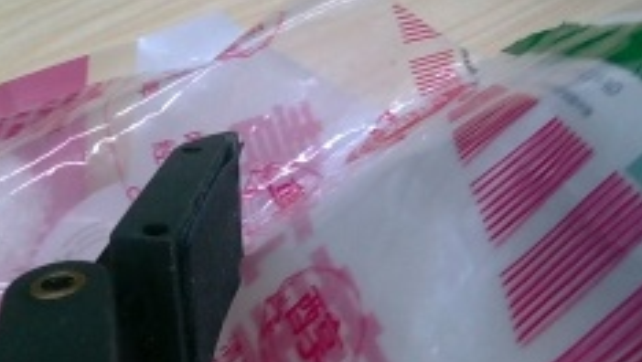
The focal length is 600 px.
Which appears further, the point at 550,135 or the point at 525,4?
the point at 525,4

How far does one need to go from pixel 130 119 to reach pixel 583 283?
5.14 inches

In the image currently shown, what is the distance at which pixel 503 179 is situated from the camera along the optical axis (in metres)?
0.076

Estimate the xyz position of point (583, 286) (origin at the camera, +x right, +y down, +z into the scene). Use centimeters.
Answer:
(2.8, 1.1, 6.3)

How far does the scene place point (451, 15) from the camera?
0.724 ft

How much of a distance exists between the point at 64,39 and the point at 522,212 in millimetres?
184

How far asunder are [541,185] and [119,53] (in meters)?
0.167

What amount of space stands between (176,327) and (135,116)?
0.316ft

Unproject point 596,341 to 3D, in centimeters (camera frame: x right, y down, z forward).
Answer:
(2.9, 1.7, 6.1)

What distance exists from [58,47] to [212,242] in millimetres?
147

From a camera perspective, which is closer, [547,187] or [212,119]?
[547,187]

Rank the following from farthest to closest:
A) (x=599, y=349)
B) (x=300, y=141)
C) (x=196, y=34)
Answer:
(x=196, y=34) > (x=300, y=141) > (x=599, y=349)

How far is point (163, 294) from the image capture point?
0.079 m

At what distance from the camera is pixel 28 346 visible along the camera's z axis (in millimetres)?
65

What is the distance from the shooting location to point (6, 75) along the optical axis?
19.8 cm

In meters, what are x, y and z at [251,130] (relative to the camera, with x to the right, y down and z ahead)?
(-0.018, -0.013, 0.156)

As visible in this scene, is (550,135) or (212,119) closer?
(550,135)

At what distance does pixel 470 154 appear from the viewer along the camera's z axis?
81 mm

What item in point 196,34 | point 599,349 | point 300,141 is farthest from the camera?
point 196,34

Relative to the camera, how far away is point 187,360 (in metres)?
0.081

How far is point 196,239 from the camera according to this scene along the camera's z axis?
8.3 centimetres

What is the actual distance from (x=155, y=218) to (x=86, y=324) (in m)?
0.019

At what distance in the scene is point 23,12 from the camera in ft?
0.703
